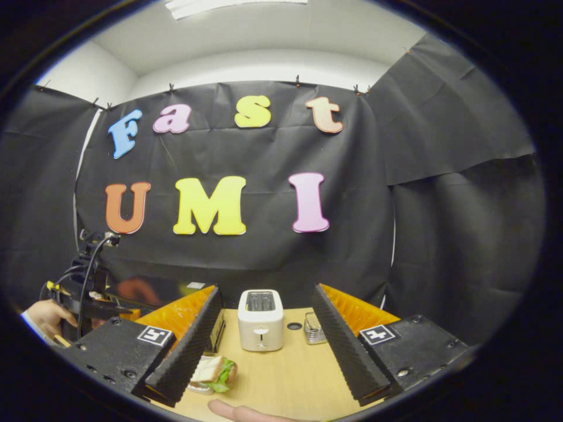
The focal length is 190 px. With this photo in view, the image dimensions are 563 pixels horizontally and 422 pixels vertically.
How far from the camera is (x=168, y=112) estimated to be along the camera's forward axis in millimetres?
801

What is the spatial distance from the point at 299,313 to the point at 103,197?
1255mm

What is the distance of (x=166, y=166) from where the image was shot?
805 mm

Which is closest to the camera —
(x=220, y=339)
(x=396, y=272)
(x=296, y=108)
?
(x=220, y=339)

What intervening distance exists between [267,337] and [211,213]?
2.091ft

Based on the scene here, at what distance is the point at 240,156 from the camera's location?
0.861 metres

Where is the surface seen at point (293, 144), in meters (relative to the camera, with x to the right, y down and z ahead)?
(0.066, -0.371, 0.875)

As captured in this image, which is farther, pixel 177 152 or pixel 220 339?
pixel 177 152

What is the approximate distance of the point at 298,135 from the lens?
0.881m

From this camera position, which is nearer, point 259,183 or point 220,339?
point 220,339

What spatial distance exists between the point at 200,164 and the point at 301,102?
0.694 metres

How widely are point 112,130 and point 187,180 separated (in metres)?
0.775

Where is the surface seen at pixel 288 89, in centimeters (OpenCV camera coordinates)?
(6.8, -83.1, 91.9)

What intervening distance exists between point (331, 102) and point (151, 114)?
108.2 centimetres

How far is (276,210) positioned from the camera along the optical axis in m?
0.840

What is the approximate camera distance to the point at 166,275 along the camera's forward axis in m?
0.746

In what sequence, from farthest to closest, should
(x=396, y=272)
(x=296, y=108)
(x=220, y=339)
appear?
(x=296, y=108) > (x=396, y=272) > (x=220, y=339)

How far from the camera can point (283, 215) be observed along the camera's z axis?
83.9cm

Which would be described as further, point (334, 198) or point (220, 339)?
point (334, 198)

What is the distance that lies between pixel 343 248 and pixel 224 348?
0.683 metres

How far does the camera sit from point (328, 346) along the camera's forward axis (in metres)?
0.432

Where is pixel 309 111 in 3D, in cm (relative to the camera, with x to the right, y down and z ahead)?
(17.7, -63.3, 91.2)

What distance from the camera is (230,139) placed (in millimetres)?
862
